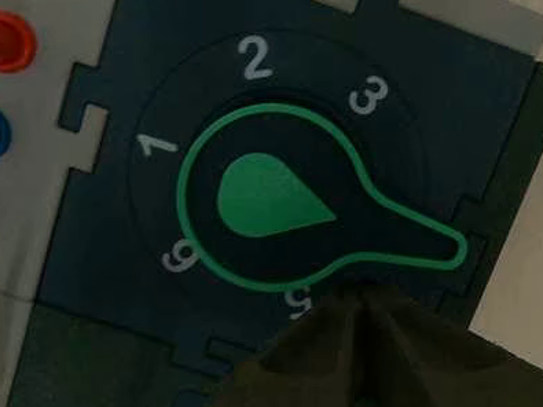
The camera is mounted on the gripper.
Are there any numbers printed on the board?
Yes, there are.
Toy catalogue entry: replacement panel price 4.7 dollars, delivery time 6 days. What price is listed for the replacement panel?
4.7 dollars
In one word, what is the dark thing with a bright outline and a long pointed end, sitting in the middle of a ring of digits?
Knob
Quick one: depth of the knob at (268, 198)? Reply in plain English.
5.0 in or so.
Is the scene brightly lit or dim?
The scene is dim.
